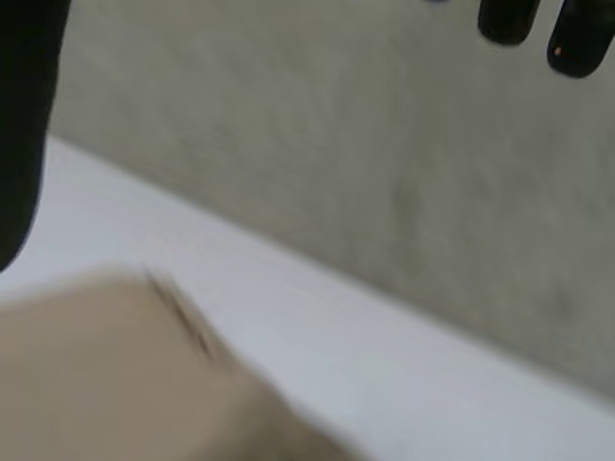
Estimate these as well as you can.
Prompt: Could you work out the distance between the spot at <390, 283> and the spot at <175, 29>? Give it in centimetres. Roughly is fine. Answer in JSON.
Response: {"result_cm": 41}

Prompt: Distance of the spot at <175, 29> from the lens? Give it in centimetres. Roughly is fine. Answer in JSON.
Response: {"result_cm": 77}

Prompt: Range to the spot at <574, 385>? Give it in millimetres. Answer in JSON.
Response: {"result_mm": 607}

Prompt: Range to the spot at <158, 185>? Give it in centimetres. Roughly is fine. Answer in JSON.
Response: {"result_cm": 81}

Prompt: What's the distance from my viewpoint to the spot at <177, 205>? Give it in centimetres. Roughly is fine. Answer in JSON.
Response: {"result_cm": 76}

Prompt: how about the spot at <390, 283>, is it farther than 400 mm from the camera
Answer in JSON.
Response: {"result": true}

